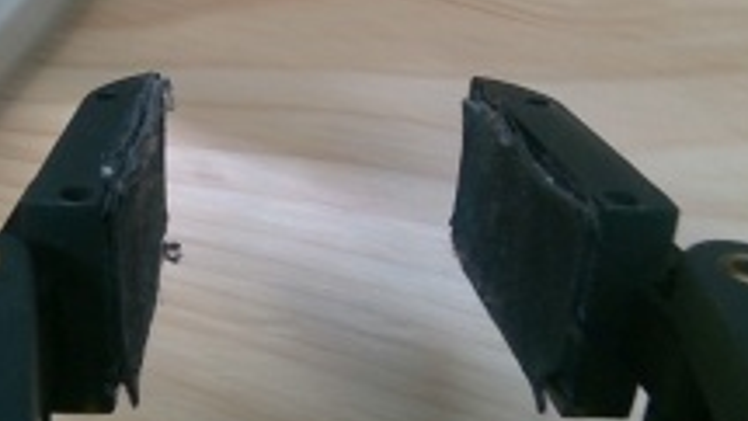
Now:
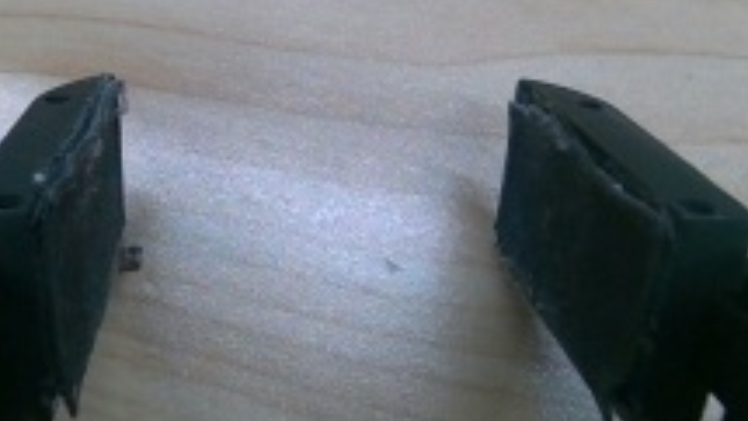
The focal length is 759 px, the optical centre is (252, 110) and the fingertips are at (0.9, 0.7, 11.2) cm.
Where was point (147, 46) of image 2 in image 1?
[375, 133]
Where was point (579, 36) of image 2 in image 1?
out of view
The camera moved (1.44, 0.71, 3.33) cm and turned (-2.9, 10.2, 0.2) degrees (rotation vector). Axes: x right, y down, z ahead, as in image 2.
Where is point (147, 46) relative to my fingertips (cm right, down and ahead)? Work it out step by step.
Match in image 1: (375, 133)
Lens distortion: small
Corrected for the turn = (375, 133) rotated by (2.9, -10.2, -0.2) degrees = (239, 94)
Shift in x = 239 - 147 = 92 px
Pixels from centre = 239 - 252 = -13 px
Depth = (focal length · move right - pixels from centre · move ahead) / shift = (759 · 1.44 - (-13) · 3.33) / 92 = (1092.96 - (-43.29)) / 92 = 1136.25 / 92 = 12.4 cm
Right of the camera = (x - centre x) · depth / focal length = (147 - 252) · 12.4 / 759 = -1.7 cm
Down from the camera = (y - centre y) · depth / focal length = (46 - 110) · 12.4 / 759 = -1.0 cm
From the fingertips = (right, down, depth) - fingertips = (-1.7, -1.0, 12.4) - (0.9, 0.7, 11.2) = (-2.6, -1.7, 1.2) cm
Between the fingers? no
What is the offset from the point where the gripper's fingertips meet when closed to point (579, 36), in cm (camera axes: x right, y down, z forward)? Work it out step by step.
Match in image 1: out of view, so can't triangulate
Depth by eye ≈ 12.5 cm
Right of the camera = (x - centre x) · depth / focal length = (579 - 252) · 12.5 / 759 = 5.4 cm
Down from the camera = (y - centre y) · depth / focal length = (36 - 110) · 12.5 / 759 = -1.2 cm
From the fingertips = (right, down, depth) - fingertips = (5.4, -1.2, 12.5) - (0.9, 0.7, 11.2) = (4.5, -1.9, 1.3) cm
Between the fingers? no
